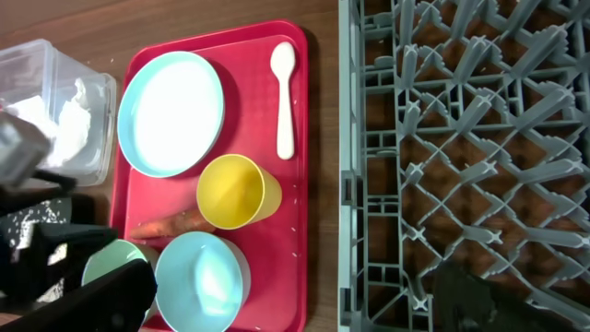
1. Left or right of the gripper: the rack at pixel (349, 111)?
The answer is right.
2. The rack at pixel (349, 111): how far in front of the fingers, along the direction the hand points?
Something like 7.2 in.
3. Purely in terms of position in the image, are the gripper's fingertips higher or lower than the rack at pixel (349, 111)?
In the image, the gripper's fingertips appear lower than the rack at pixel (349, 111).
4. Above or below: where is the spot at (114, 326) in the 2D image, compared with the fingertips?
In the 2D image, the spot at (114, 326) is below the fingertips.
